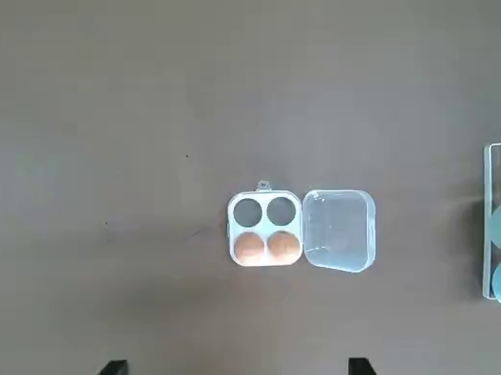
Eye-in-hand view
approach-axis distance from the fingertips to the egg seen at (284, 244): 35 centimetres
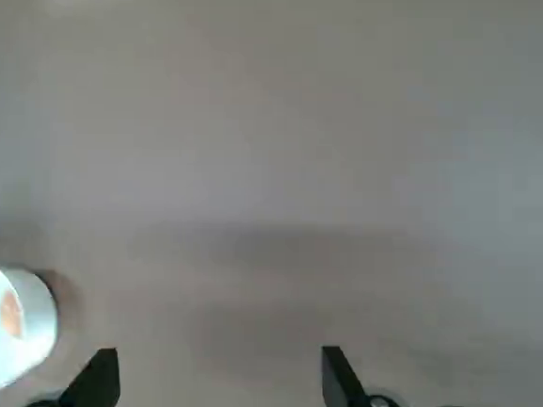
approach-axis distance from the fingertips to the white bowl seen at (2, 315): 23 centimetres
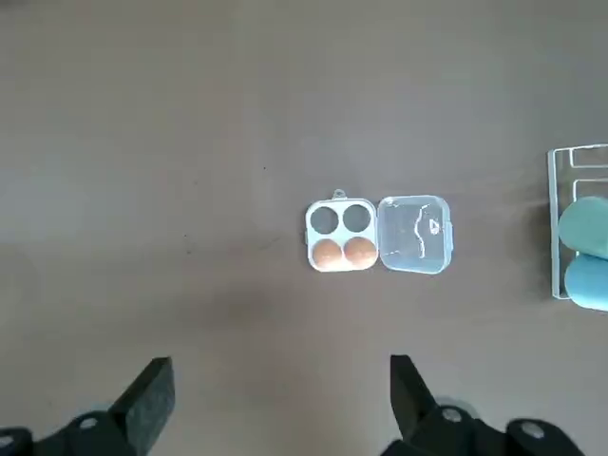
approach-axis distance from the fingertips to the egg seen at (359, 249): 37 centimetres
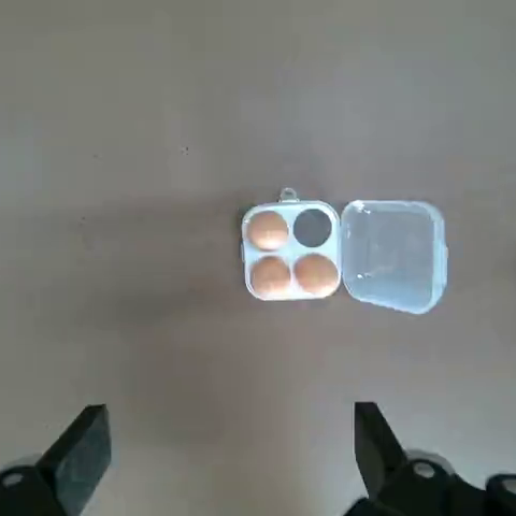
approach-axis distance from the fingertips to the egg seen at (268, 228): 28 centimetres
